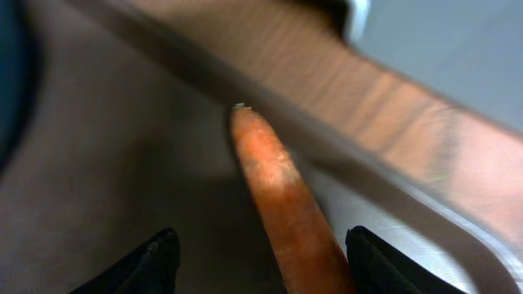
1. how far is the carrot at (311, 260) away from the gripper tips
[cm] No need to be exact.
approximately 2 cm
